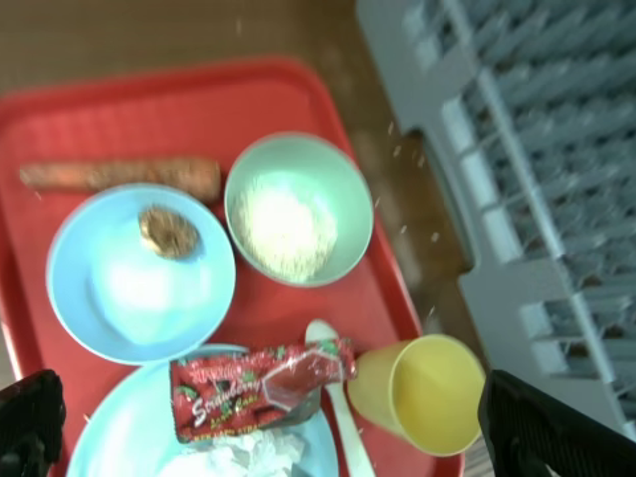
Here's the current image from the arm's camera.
end effector centering move for the pale-blue plate seen at (129, 444):
10.1 cm to the left, 18.7 cm down
the carrot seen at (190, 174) lateral side relative to the gripper:
left
remaining TCP advance to the pale-blue plate seen at (129, 444):
13.3 cm
the blue bowl seen at (139, 304) horizontal offset from tool tip:
10.0 cm to the left
